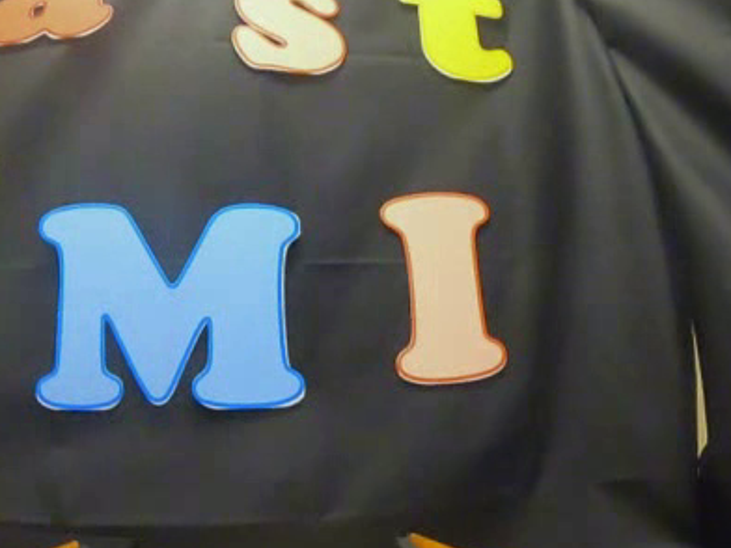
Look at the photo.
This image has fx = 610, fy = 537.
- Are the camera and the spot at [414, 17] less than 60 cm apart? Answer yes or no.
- No.
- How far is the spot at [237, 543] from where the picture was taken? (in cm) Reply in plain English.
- The estimated depth of the spot at [237, 543] from the camera is 65.8 cm.
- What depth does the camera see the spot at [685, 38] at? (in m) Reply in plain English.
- Along the camera's viewing axis, the spot at [685, 38] is 0.825 m out.
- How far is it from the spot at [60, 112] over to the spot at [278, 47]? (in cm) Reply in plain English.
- The straight-line distance between the spot at [60, 112] and the spot at [278, 47] is 34.9 cm.
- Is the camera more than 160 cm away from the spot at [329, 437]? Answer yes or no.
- No.
